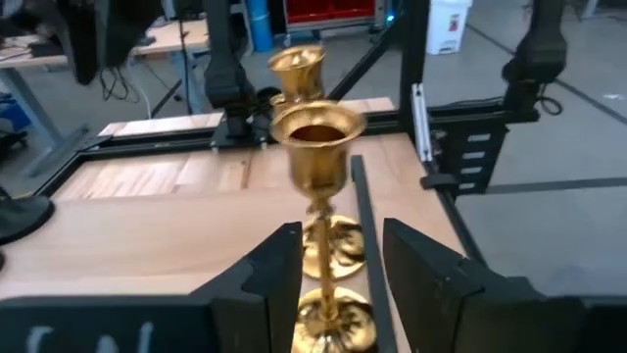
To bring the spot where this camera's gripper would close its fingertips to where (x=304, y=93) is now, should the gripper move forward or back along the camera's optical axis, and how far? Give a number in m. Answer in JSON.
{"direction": "forward", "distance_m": 0.060}

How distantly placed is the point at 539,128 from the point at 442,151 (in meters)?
1.98

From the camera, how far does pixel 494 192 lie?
5.631 feet

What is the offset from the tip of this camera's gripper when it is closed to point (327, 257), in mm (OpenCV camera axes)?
(-4, 19, 47)

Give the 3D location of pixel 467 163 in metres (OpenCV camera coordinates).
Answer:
(0.348, -0.038, 0.726)

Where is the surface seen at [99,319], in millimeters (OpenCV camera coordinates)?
(-24, 16, 35)

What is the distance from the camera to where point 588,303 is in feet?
0.12

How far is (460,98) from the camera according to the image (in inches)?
105.32

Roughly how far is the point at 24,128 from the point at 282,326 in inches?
145.79

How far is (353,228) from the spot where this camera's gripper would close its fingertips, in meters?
0.16

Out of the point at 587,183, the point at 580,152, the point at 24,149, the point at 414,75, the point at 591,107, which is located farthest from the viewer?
the point at 24,149

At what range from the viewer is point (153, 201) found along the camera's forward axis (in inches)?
13.33

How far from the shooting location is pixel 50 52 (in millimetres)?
1801

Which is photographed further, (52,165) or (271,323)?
(52,165)

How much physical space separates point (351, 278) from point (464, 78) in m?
3.22

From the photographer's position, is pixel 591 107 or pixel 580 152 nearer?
pixel 580 152

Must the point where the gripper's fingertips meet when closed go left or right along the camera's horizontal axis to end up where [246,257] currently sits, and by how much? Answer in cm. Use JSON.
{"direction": "left", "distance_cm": 2.7}

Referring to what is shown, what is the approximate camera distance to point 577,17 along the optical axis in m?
4.13

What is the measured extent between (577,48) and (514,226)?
3006 mm

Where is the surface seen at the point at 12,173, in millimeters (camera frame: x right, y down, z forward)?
(-2237, -48, 2314)

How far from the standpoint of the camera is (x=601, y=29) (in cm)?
371.1

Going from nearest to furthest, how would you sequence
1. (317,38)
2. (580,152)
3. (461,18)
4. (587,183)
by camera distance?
(587,183) < (580,152) < (461,18) < (317,38)

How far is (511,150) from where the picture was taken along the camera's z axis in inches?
79.32

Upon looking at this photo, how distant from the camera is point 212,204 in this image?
12.95 inches

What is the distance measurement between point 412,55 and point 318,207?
0.55m

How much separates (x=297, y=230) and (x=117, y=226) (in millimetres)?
293

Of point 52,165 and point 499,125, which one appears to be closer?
point 499,125
